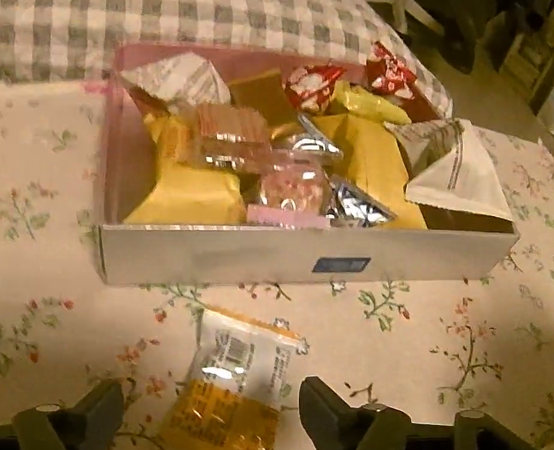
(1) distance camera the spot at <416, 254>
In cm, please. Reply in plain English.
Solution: Looking through the camera, the spot at <416, 254> is about 24.9 centimeters away.
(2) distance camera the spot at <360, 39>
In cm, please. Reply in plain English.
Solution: Looking through the camera, the spot at <360, 39> is about 40.2 centimeters away.
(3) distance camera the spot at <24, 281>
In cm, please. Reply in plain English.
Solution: Looking through the camera, the spot at <24, 281> is about 20.2 centimeters away.
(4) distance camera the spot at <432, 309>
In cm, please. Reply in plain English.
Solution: Looking through the camera, the spot at <432, 309> is about 25.9 centimeters away.
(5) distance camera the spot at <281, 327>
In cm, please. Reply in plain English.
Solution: Looking through the camera, the spot at <281, 327> is about 22.9 centimeters away.
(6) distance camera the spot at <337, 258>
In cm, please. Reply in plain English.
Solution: Looking through the camera, the spot at <337, 258> is about 23.4 centimeters away.
